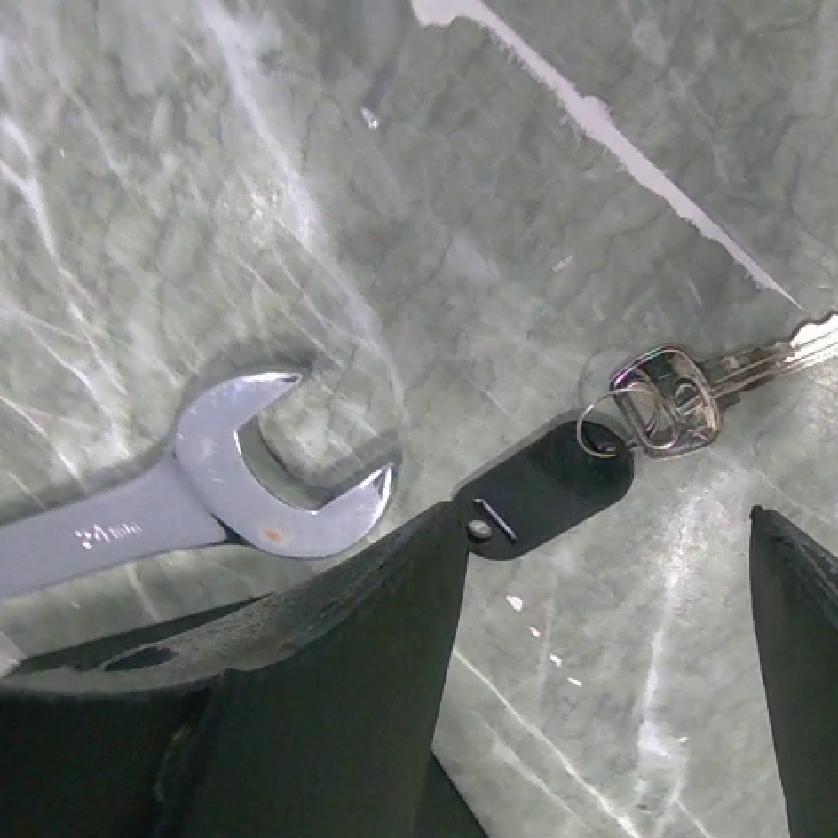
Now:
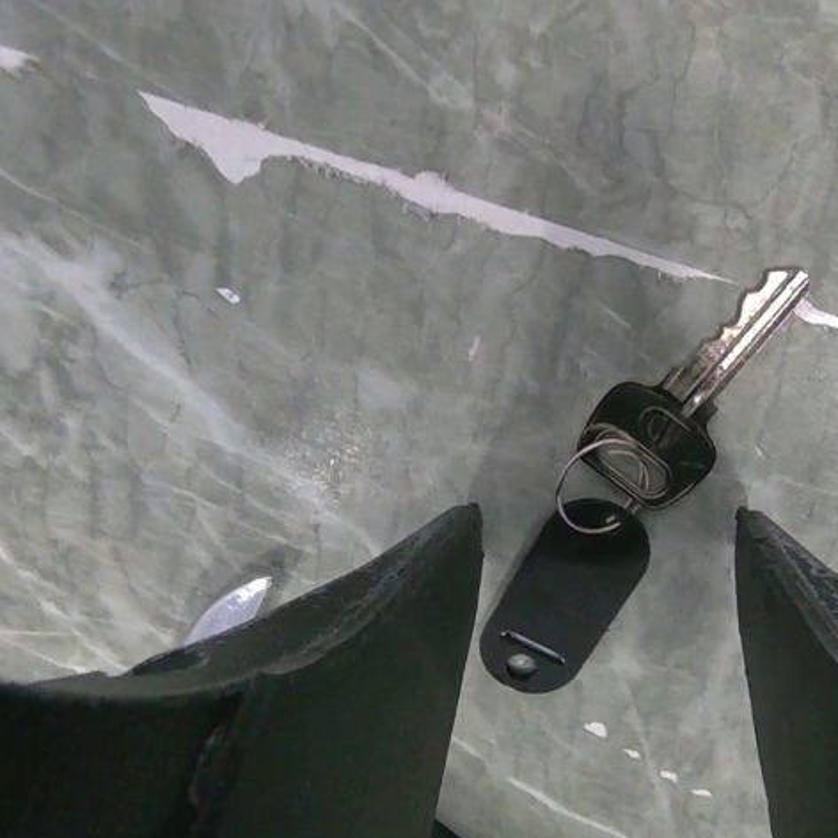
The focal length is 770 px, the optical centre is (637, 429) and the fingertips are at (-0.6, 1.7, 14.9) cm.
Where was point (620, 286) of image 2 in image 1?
[710, 269]
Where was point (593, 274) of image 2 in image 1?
[694, 249]
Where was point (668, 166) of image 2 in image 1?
[799, 191]
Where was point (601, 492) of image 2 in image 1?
[614, 425]
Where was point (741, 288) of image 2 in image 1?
[805, 316]
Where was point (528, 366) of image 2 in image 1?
[602, 298]
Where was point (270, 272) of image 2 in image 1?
[416, 117]
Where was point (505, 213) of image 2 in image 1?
[646, 165]
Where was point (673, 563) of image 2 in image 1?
[642, 502]
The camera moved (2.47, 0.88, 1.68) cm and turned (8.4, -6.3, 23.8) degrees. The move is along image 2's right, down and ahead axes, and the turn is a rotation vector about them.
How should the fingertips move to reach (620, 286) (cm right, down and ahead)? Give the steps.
Same point in image 1: (710, 269)
Lens distortion: small
Corrected for the turn = (710, 269) rotated by (-8.4, 6.3, -23.8) degrees = (744, 347)
Disparity in x = 744 - 620 = 124 px
Pixels from centre = 744 - 637 = 107 px
Depth = (focal length · move right - pixels from centre · move ahead) / disparity = (770 · 2.47 - 107 · 1.68) / 124 = (1901.9 - 179.76) / 124 = 1722.14 / 124 = 13.9 cm
Right of the camera = (x - centre x) · depth / focal length = (620 - 637) · 13.9 / 770 = -0.3 cm
Down from the camera = (y - centre y) · depth / focal length = (286 - 429) · 13.9 / 770 = -2.6 cm
From the fingertips = (right, down, depth) - fingertips = (-0.3, -2.6, 13.9) - (-0.6, 1.7, 14.9) = (0.3, -4.3, -1.0) cm
Would the fingertips close on that exact spot? no
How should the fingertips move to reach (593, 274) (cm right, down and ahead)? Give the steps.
Same point in image 1: (694, 249)
Lens distortion: small
Corrected for the turn = (694, 249) rotated by (-8.4, 6.3, -23.8) degrees = (721, 336)
Disparity in x = 721 - 593 = 128 px
Pixels from centre = 721 - 637 = 84 px
Depth = (focal length · move right - pixels from centre · move ahead) / disparity = (770 · 2.47 - 84 · 1.68) / 128 = (1901.9 - 141.12) / 128 = 1760.78 / 128 = 13.8 cm
Right of the camera = (x - centre x) · depth / focal length = (593 - 637) · 13.8 / 770 = -0.8 cm
Down from the camera = (y - centre y) · depth / focal length = (274 - 429) · 13.8 / 770 = -2.8 cm
From the fingertips = (right, down, depth) - fingertips = (-0.8, -2.8, 13.8) - (-0.6, 1.7, 14.9) = (-0.2, -4.5, -1.1) cm
Would the fingertips close on that exact spot? no
